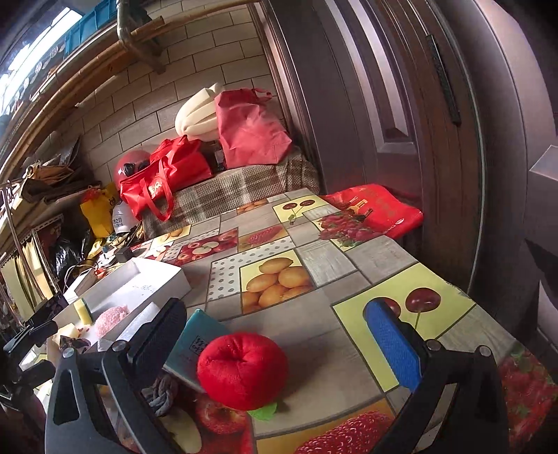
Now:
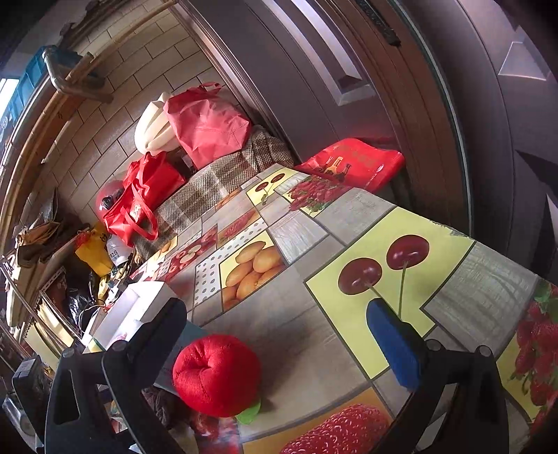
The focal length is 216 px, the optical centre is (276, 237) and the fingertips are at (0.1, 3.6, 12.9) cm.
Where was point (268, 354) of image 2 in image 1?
[295, 361]
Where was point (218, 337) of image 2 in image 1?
[254, 336]
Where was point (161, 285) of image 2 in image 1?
[178, 270]
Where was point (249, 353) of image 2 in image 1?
[283, 356]
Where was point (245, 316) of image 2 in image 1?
[268, 323]
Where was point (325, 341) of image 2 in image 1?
[347, 358]
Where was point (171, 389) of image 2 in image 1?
[185, 375]
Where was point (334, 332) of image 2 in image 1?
[357, 352]
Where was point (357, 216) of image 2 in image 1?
[385, 262]
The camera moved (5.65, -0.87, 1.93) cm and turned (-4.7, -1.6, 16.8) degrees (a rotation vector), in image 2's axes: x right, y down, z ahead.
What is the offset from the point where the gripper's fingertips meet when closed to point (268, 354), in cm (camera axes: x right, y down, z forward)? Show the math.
Same point in image 1: (295, 361)
Lens distortion: too large to triangulate
Depth ≈ 16.5 cm
Right of the camera ≈ -0.7 cm
Down from the camera ≈ 10.0 cm
From the fingertips = (right, down, depth) - fingertips = (-0.7, 10.0, 16.5) - (0.1, 3.6, 12.9) = (-0.8, 6.4, 3.6) cm
Between the fingers? no
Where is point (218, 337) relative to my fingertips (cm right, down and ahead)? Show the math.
Same point in image 1: (254, 336)
Lens distortion: too large to triangulate
Depth ≈ 14.6 cm
Right of the camera ≈ -4.4 cm
Down from the camera ≈ 7.6 cm
From the fingertips = (right, down, depth) - fingertips = (-4.4, 7.6, 14.6) - (0.1, 3.6, 12.9) = (-4.5, 4.0, 1.7) cm
Between the fingers? no
